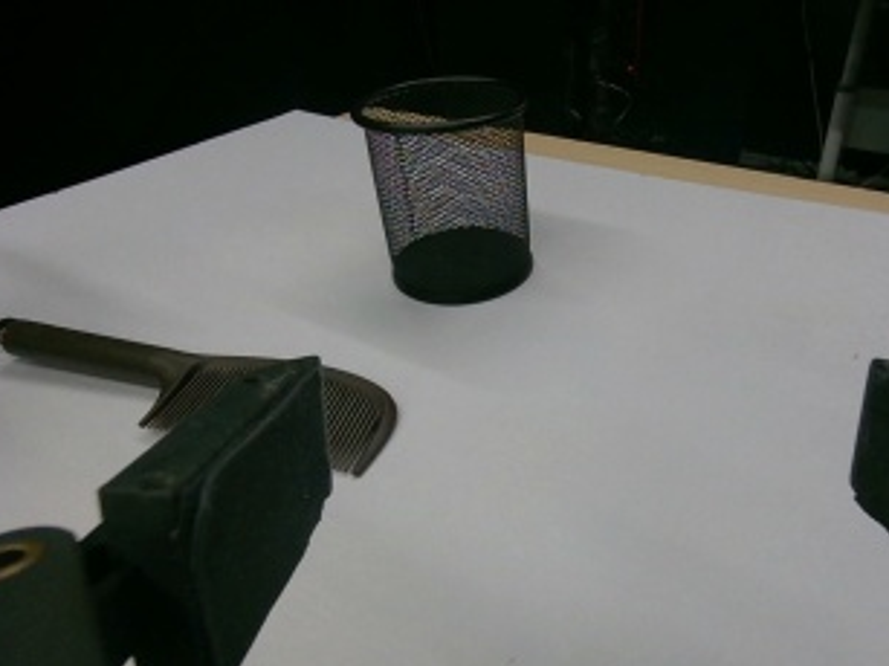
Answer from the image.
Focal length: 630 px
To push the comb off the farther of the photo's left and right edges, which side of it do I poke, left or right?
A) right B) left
B)
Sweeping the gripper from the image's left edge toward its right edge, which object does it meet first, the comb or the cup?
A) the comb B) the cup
A)
